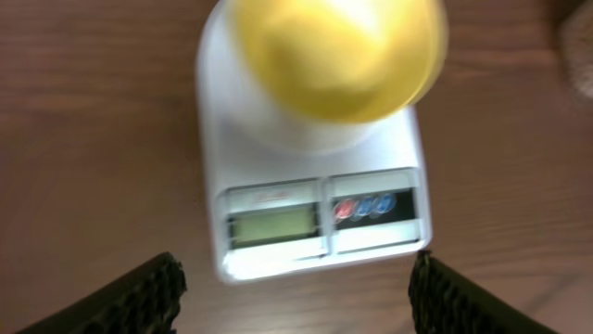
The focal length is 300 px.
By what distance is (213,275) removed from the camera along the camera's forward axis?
214mm

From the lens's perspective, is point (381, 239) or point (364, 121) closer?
point (364, 121)

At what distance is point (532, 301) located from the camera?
0.789 feet

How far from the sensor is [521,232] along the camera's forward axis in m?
0.249

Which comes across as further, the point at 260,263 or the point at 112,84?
the point at 112,84

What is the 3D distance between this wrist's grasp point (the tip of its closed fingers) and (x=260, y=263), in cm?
11.6

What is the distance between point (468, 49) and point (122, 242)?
1.066ft

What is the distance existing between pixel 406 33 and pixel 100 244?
250 millimetres

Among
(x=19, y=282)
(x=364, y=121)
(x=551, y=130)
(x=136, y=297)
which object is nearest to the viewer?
(x=136, y=297)

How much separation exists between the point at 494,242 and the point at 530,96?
0.454 ft

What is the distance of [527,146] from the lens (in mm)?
262

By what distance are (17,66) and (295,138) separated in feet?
0.696

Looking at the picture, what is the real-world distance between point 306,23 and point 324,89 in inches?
1.85

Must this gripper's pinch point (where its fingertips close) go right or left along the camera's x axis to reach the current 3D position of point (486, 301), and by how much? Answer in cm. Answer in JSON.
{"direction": "right", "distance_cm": 4.3}

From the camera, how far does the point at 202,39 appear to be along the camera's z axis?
0.240 metres

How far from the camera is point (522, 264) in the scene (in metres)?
0.244

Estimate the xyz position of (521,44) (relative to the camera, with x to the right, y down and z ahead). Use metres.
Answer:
(0.207, -0.114, 0.278)

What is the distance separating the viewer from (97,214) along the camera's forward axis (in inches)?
8.28

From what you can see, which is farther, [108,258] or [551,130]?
[551,130]

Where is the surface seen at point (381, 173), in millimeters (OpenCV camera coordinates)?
(59, 4, 218)

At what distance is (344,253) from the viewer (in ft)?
0.696

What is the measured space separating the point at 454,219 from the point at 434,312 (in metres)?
0.181

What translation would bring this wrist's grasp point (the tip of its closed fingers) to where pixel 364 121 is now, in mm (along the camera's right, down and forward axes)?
(35, -58, 62)

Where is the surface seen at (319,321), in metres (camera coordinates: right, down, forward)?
(0.014, 0.112, 0.218)

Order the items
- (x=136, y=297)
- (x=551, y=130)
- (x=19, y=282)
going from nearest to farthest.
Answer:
(x=136, y=297) → (x=19, y=282) → (x=551, y=130)

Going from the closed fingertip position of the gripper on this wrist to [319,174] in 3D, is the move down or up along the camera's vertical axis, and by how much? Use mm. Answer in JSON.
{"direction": "up", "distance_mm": 28}

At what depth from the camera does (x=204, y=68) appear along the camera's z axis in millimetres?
201
